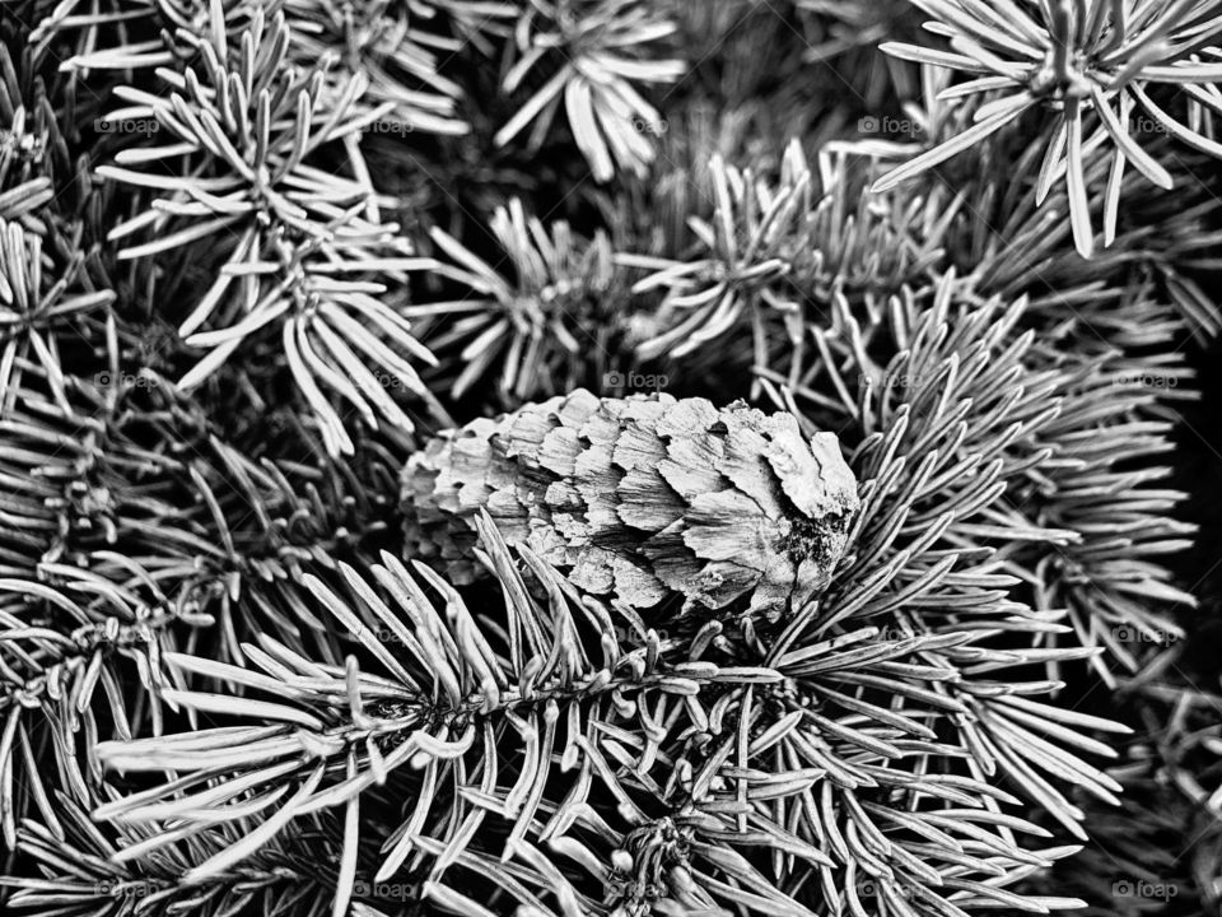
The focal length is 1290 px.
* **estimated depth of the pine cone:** 20.4 centimetres.
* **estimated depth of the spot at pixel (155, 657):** 22.2 centimetres.
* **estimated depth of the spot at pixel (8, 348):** 22.9 centimetres.
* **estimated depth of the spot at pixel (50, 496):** 23.3 centimetres.
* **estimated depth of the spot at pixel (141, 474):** 24.2 centimetres.
